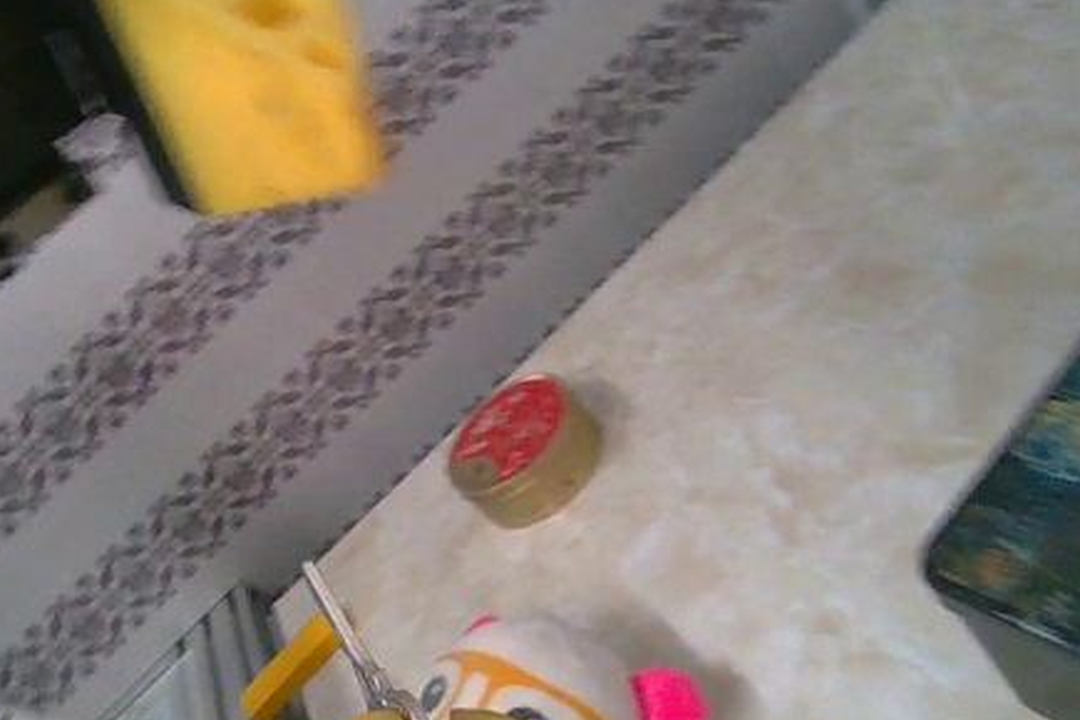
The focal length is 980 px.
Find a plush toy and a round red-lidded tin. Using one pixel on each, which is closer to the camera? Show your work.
Plush toy: pixel (574, 696), depth: about 41.2 cm
Round red-lidded tin: pixel (525, 450), depth: about 60.6 cm
Compare the depths: 41.2 < 60.6
Answer: plush toy
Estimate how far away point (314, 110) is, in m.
0.15
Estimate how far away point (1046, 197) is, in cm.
51.1
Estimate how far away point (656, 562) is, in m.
0.53
